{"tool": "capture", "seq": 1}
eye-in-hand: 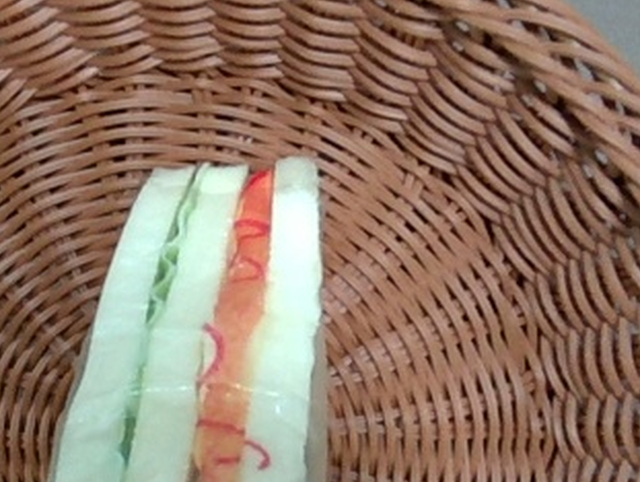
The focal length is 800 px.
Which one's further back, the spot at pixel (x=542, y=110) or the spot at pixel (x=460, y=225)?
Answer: spot at pixel (x=460, y=225)
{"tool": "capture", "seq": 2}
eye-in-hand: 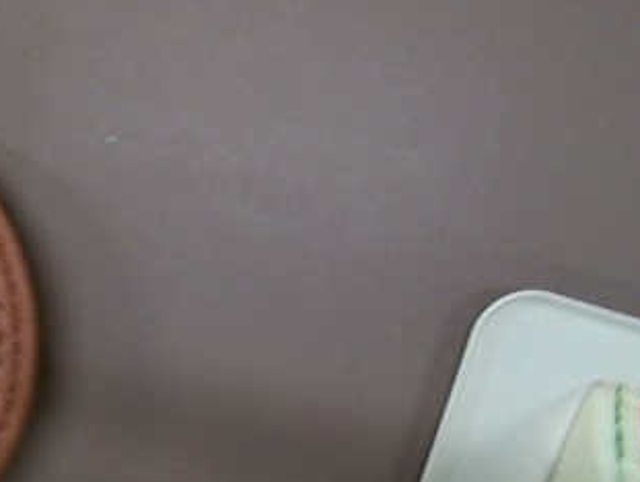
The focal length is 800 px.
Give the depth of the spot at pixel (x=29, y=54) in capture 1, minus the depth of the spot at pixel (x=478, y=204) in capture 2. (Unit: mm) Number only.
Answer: -275
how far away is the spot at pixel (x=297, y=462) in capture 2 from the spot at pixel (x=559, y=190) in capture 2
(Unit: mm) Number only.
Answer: 222
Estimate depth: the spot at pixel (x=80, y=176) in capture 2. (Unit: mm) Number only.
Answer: 485
